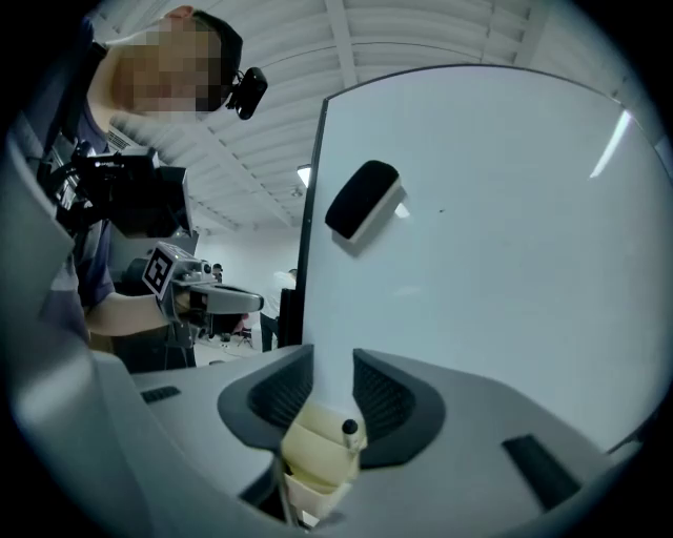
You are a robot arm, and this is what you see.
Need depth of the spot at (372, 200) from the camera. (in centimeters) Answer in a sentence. The spot at (372, 200) lies at roughly 18.7 cm from the camera.
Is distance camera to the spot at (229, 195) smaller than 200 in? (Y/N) Y
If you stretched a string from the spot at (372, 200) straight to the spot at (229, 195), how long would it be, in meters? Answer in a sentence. The direct distance between the spot at (372, 200) and the spot at (229, 195) works out to 3.639 m.
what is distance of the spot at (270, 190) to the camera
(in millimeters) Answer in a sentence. The camera sees the spot at (270, 190) at a depth of 2699 mm.
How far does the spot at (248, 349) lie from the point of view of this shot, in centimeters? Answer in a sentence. The spot at (248, 349) appears at a camera distance of 263.4 cm.
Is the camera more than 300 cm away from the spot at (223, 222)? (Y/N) Y
